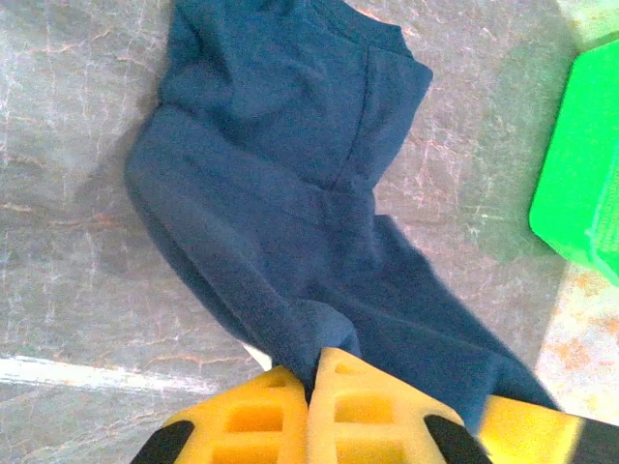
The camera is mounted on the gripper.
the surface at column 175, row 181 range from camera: 23.8 cm
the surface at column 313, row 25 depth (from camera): 30.1 cm
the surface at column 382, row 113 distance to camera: 35.1 cm
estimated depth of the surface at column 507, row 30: 48.1 cm
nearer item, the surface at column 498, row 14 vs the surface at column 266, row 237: the surface at column 266, row 237
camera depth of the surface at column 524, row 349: 65.8 cm
